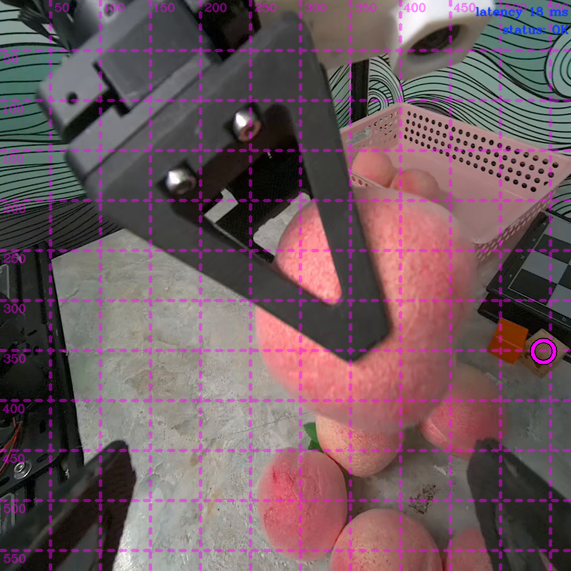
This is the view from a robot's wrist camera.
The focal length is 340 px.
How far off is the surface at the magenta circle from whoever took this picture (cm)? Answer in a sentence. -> By my estimate, the surface at the magenta circle is 35.5 centimeters from the camera.
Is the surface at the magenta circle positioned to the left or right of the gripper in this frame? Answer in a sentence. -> To reach the surface at the magenta circle, the hand has to go right.
